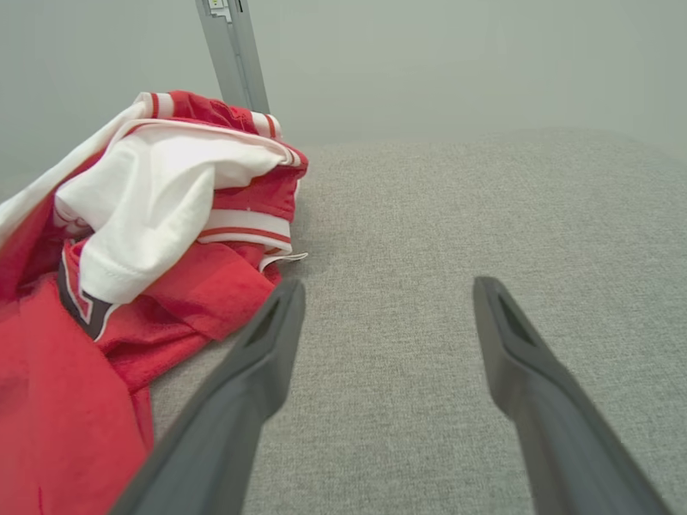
> whats closer to the camera pixel (494,120) or pixel (136,397)
pixel (136,397)
> Give me the range from the camera to pixel (398,353). (Unit: meters) A rough figure will do. Digits only.
0.21
> checking depth order, pixel (683,238) or pixel (174,68) nearer the camera?
pixel (683,238)
> Pixel (52,355) — depth? (Unit: meters) A rough figure will do. Digits only.
0.19
> Find the depth of pixel (100,429). (Unit: meters) A rough figure will do. Digits only.
0.18
> If I drew a straight line from pixel (136,397) to pixel (683,238), how long would it be? (Unit: meters) A rough figure will do. Digits only.
0.34
> Can you measure pixel (174,68) to pixel (100,429)? (Unit: meters) A rough figure will do. Digits only.
0.64
